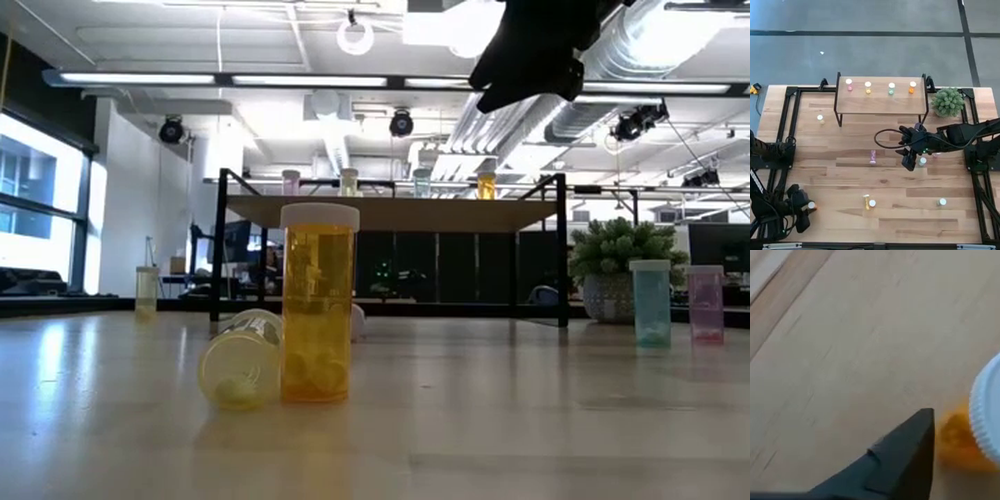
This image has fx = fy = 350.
Determine whether the surface at column 862, row 322 or the orange medicine bottle at column 957, row 439 is closer to the camera. Use a full sentence.
Depth-wise, of the surface at column 862, row 322 and the orange medicine bottle at column 957, row 439, the nearer is the orange medicine bottle at column 957, row 439.
From the camera, how far is the surface at column 879, row 307? Use a full sentence.
The surface at column 879, row 307 is at a depth of 13.7 cm.
Is it the surface at column 970, row 294 or the surface at column 881, row 445 that's closer to the camera? Use a full sentence.
Between the surface at column 970, row 294 and the surface at column 881, row 445, the one closer to the camera is the surface at column 881, row 445.
depth from camera for the surface at column 922, row 278
Use a full sentence.
The surface at column 922, row 278 appears at a camera distance of 14.0 cm.
Is the surface at column 957, row 480 less than 22 cm away from where the picture was taken? Reply YES or NO.
YES
distance camera the surface at column 883, row 403
Use a full sentence.
The distance from the camera to the surface at column 883, row 403 is 12.8 cm.
